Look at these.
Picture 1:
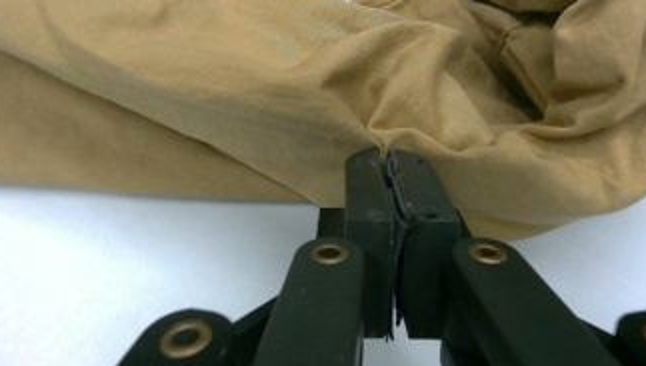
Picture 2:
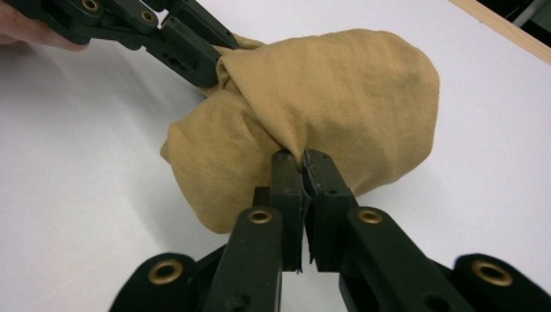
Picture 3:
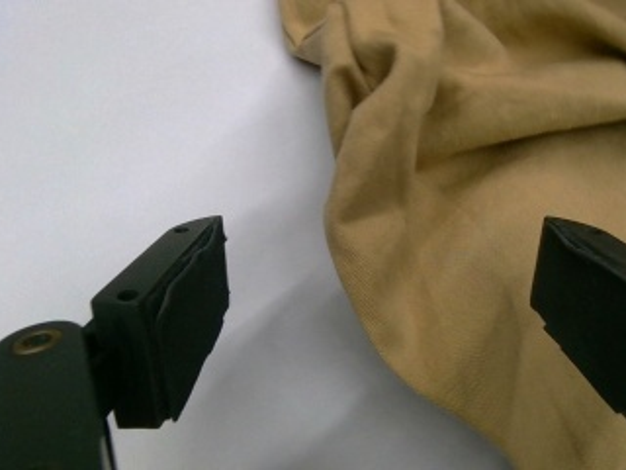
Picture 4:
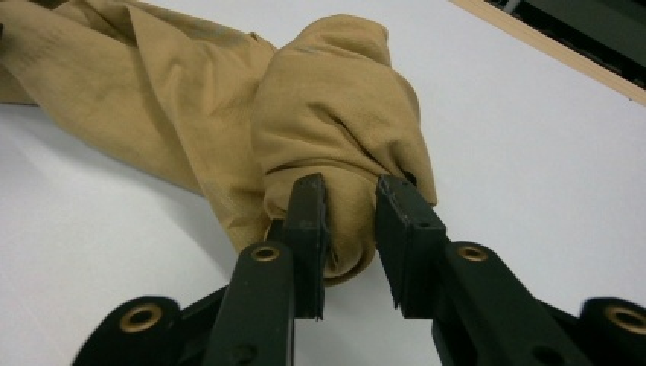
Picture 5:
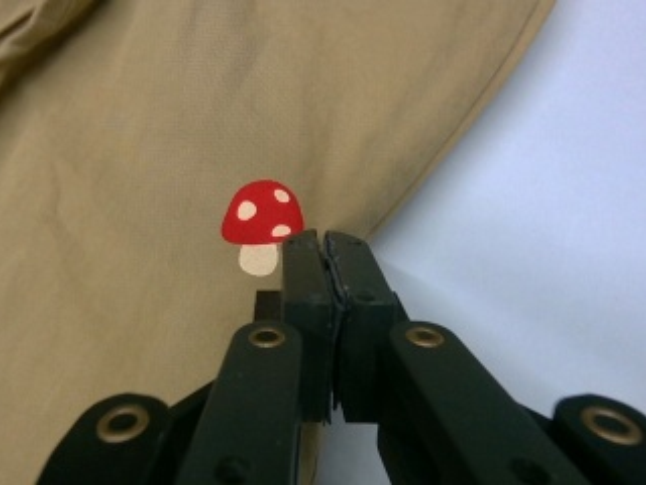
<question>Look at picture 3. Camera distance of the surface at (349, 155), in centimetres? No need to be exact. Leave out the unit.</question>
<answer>10</answer>
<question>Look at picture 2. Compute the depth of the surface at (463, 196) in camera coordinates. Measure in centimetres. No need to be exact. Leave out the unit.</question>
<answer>18</answer>
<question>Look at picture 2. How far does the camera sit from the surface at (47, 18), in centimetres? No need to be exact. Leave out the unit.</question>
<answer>11</answer>
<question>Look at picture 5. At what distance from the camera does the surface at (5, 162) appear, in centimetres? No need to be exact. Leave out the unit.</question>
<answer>17</answer>
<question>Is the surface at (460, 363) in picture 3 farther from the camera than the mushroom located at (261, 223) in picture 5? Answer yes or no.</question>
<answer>No.</answer>
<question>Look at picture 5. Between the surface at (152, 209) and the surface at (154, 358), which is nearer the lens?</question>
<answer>surface at (154, 358)</answer>
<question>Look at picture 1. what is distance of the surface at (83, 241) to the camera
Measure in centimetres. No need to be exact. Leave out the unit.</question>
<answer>12</answer>
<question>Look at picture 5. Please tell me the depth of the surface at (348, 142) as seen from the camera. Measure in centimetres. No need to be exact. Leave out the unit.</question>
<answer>14</answer>
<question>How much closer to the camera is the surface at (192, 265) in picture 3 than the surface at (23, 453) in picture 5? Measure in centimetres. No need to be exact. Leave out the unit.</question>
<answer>4</answer>
